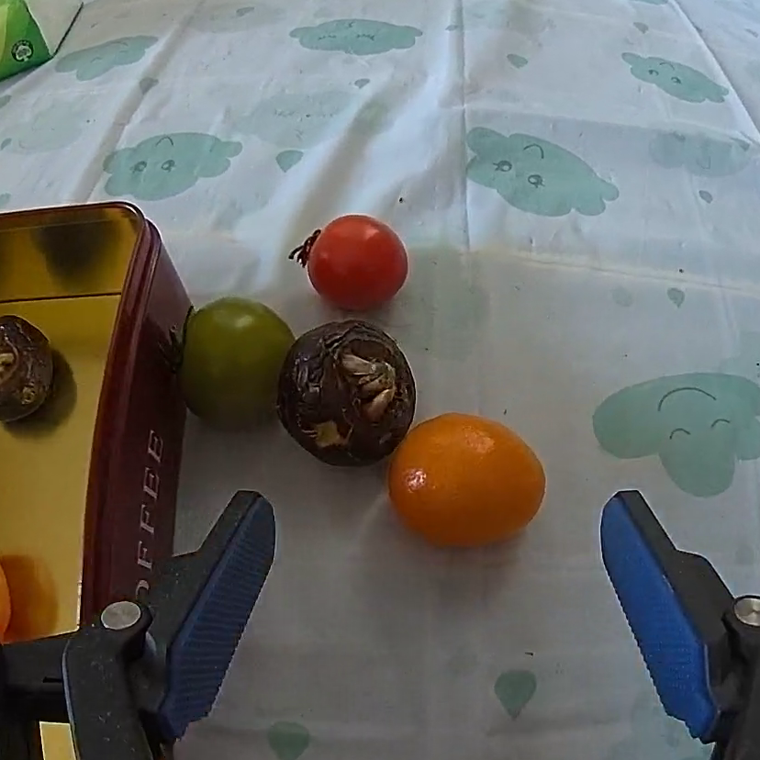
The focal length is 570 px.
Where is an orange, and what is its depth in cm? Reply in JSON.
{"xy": [467, 480], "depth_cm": 13.7}
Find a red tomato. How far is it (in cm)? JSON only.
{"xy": [354, 261], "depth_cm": 17.0}
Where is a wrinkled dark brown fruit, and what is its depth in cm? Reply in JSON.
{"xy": [344, 393], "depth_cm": 14.1}
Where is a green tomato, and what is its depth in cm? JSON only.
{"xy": [238, 343], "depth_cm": 14.4}
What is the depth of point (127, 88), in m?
0.246
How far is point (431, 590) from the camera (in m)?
0.145
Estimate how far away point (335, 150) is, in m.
0.224
